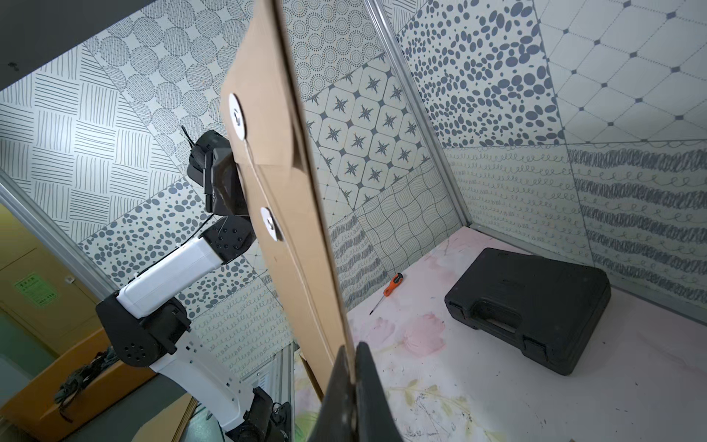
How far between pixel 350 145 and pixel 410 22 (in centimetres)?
32.6

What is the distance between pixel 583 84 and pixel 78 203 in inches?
42.81

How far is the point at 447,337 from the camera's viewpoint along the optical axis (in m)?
0.562

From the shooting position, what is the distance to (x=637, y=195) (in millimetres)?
385

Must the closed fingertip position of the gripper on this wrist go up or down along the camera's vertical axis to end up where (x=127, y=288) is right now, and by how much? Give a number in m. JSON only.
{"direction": "down", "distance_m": 0.053}

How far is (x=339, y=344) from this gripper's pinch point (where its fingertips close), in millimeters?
7

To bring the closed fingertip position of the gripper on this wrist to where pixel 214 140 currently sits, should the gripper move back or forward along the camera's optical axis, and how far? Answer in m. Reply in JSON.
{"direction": "forward", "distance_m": 0.237}

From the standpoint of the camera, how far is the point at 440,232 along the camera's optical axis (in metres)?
0.903

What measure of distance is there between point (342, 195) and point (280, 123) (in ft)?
2.326

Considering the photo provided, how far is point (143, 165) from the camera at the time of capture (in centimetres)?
64.4

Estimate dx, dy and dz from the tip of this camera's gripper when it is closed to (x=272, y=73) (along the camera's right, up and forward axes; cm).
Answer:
(-2.2, 8.8, -2.6)

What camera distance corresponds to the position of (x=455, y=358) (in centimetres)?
51.5

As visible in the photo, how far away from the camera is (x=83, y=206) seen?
0.635m

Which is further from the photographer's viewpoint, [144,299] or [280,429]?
[280,429]

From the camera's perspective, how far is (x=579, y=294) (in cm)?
42.4

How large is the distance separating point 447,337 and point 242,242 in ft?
1.583

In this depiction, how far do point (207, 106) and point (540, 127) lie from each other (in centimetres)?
76.4

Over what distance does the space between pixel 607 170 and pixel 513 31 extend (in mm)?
266

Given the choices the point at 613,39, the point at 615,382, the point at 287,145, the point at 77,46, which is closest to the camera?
the point at 287,145

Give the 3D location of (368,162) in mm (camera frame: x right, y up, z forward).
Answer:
(58, 159, 785)

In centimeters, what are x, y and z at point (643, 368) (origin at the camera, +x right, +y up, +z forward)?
(42.9, -20.7, 36.1)

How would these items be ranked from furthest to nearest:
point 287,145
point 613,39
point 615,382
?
point 615,382
point 613,39
point 287,145

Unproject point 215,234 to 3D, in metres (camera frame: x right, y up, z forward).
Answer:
(-0.193, -0.025, 0.356)

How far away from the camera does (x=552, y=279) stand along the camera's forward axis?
0.471 m

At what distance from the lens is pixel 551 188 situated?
0.520 metres

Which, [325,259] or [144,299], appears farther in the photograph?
[144,299]
